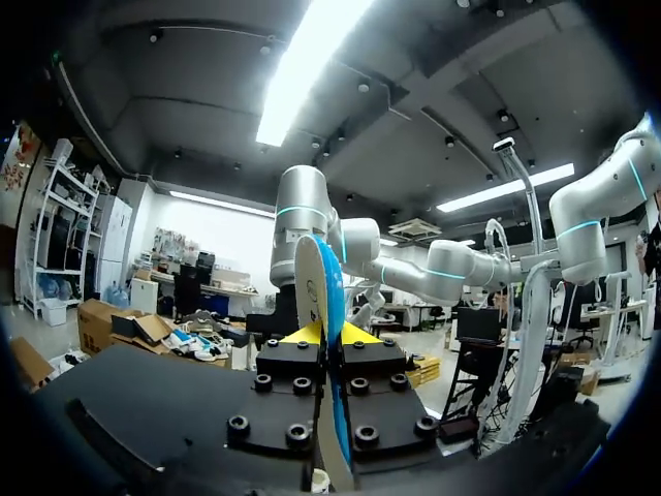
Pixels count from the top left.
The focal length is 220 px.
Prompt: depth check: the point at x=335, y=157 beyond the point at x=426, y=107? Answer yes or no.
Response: yes

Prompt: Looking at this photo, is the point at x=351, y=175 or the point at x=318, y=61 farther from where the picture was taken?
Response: point at x=351, y=175

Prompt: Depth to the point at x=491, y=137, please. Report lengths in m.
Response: 2.36

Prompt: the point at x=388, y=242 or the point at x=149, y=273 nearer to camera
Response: point at x=149, y=273

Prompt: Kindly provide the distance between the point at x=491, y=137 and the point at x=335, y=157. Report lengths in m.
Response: 2.50

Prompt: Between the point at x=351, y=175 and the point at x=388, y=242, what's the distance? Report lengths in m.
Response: 2.59

